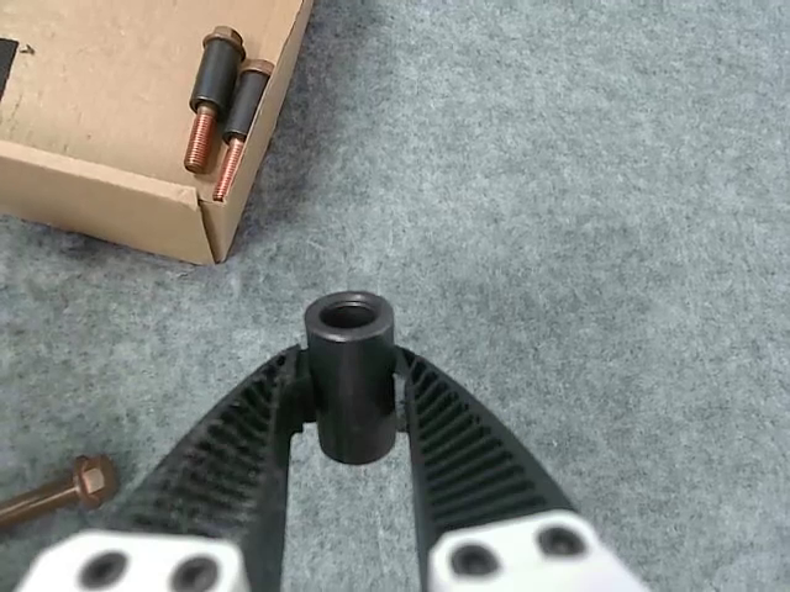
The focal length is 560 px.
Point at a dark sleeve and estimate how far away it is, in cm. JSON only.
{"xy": [349, 418], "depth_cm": 12.7}
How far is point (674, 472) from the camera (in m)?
0.278
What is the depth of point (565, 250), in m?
0.298
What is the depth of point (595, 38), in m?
0.337
